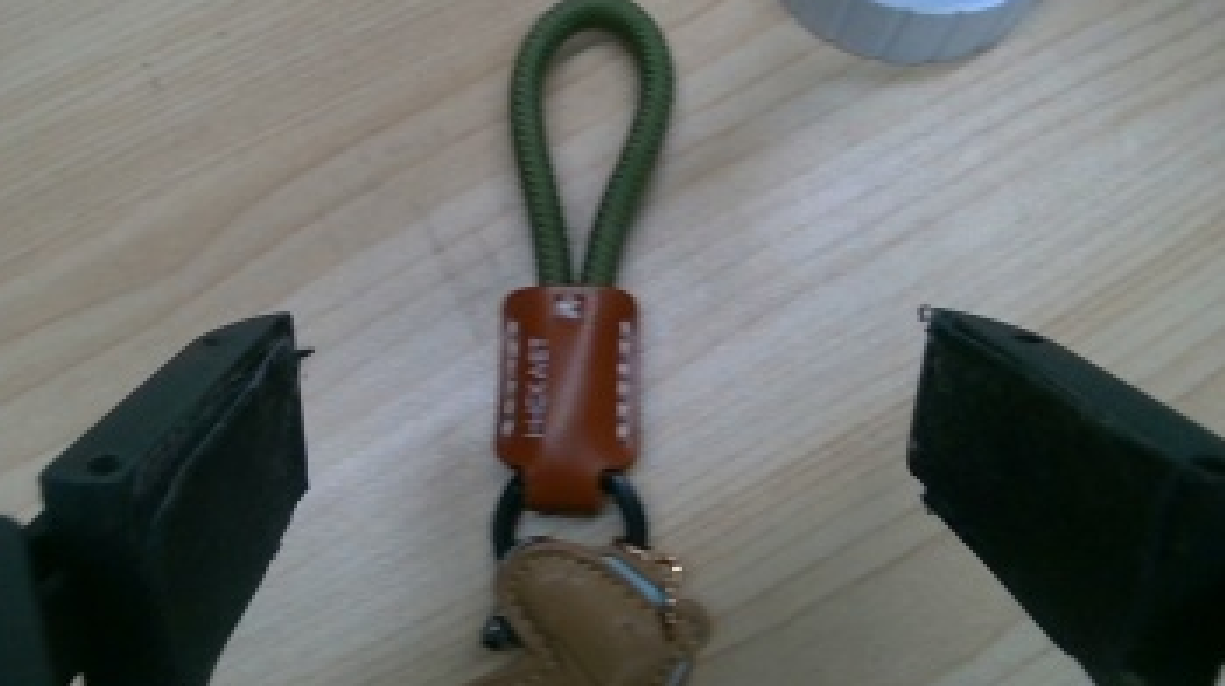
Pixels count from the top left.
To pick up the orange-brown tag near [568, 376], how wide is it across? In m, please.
0.024 m
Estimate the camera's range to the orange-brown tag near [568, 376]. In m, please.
0.137 m
